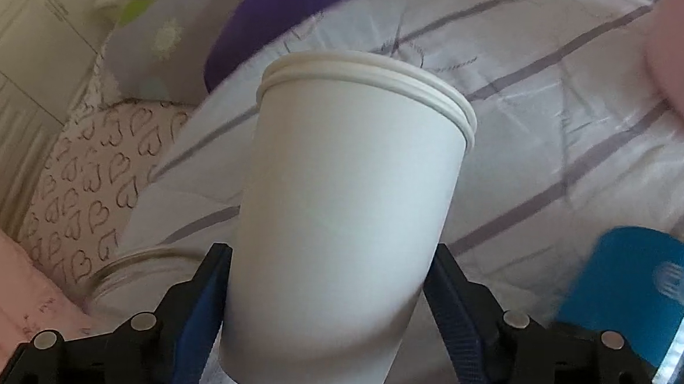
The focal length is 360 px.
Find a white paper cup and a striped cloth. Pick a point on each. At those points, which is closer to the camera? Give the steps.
White paper cup: pixel (361, 138), depth ~ 8.2 cm
Striped cloth: pixel (581, 149), depth ~ 15.2 cm
Compare the depths: 8.2 < 15.2
Closer to the camera: white paper cup
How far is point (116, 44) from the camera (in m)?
0.93
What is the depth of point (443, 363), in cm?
12.8
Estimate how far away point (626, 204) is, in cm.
13.1
